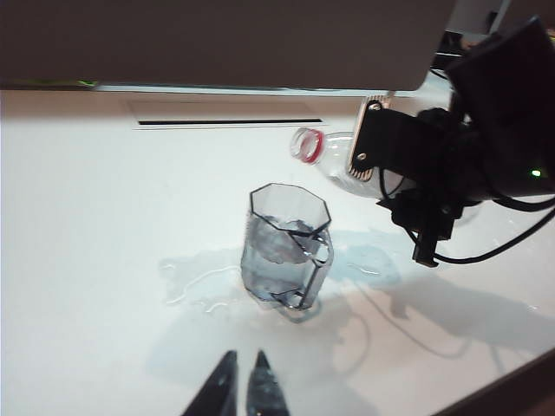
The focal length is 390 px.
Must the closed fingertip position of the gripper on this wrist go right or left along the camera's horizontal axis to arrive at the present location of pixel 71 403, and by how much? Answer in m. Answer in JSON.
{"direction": "left", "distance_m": 0.149}

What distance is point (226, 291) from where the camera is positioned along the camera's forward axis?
16.13 inches

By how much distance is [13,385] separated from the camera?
29.3 cm

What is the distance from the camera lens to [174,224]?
47.7 cm

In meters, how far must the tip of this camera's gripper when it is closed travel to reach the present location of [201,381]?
0.26

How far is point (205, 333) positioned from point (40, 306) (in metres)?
0.15

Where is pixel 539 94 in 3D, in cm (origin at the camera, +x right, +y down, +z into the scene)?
(15.8, -7.1, 24.5)

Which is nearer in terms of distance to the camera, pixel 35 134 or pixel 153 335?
pixel 153 335

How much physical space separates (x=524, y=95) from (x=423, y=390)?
0.877 ft

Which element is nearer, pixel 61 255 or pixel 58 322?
pixel 58 322

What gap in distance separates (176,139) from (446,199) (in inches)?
17.74

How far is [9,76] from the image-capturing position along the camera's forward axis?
2.099 feet

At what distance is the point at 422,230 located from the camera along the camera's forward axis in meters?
0.36

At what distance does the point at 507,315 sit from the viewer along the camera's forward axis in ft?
1.54

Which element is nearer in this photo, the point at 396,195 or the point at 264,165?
the point at 396,195

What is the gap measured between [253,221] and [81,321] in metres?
0.17

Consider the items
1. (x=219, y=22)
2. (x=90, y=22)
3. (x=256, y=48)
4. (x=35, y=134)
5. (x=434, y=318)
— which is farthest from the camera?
(x=256, y=48)

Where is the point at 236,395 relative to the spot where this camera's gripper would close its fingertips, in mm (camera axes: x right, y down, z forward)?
(-30, 113, 225)

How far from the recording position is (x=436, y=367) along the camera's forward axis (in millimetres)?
389

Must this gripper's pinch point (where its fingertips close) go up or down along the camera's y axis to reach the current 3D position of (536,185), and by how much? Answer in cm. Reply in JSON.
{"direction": "up", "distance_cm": 5.4}

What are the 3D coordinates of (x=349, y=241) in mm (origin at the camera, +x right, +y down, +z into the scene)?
(86, 43, 522)

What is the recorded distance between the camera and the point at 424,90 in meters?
1.20

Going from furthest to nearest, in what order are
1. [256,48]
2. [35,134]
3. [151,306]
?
1. [256,48]
2. [35,134]
3. [151,306]

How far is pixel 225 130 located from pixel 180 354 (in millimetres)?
450

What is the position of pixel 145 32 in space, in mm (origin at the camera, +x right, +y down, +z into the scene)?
(-241, -305, 684)

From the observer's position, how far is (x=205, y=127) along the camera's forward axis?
27.50 inches

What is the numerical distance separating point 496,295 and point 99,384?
17.79 inches
